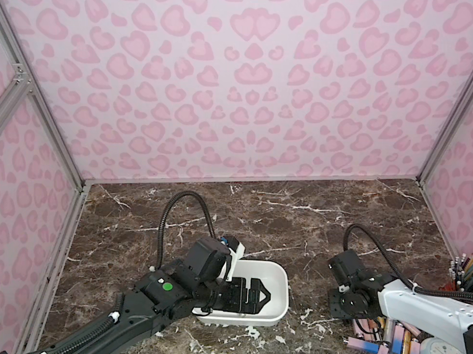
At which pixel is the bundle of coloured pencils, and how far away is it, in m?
(471, 265), 0.855 m
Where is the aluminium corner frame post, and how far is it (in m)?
(25, 68), 0.932 m
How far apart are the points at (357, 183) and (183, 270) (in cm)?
83.7
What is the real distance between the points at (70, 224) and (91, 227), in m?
0.101
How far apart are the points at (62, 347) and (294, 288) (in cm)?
65.4
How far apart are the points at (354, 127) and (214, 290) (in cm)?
74.6
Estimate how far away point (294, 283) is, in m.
0.989
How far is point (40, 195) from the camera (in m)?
1.072
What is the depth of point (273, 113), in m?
1.088
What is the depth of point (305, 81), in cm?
100.8
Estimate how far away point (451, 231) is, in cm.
114.2
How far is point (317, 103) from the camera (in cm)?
106.2
